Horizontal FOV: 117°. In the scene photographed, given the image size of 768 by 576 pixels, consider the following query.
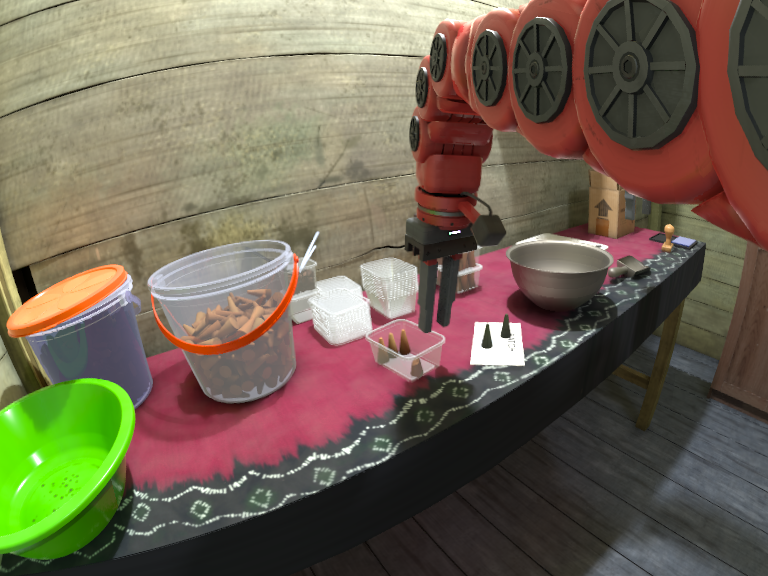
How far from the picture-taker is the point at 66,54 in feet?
1.32

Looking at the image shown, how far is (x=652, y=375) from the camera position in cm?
111.3

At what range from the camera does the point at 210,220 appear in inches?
25.18

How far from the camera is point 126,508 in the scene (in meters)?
0.29

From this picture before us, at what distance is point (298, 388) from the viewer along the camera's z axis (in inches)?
19.51

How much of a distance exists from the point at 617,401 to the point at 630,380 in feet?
0.71

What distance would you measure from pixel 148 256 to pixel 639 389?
6.130 feet

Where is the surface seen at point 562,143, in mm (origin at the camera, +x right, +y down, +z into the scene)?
(67, -55, 124)

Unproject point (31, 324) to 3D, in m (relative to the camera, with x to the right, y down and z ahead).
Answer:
(-0.433, 0.045, 0.317)

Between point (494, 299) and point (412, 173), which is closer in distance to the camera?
point (494, 299)

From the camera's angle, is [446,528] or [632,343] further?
[446,528]

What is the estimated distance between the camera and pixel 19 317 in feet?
1.17

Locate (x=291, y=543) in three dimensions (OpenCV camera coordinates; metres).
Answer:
(-0.098, 0.271, 0.328)

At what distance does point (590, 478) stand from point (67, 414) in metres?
1.41

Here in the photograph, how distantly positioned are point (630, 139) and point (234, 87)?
27.42 inches

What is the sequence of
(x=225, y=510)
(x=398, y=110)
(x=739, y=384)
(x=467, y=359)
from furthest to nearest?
(x=739, y=384) → (x=398, y=110) → (x=467, y=359) → (x=225, y=510)

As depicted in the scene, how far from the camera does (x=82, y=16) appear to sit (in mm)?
392

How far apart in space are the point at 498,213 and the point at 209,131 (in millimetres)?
766

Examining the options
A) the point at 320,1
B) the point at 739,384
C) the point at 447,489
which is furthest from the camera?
the point at 739,384

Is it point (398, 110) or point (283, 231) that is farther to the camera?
point (398, 110)

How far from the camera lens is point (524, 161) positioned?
1.02 m

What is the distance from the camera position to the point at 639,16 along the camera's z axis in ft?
0.21

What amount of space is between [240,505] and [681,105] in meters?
0.41
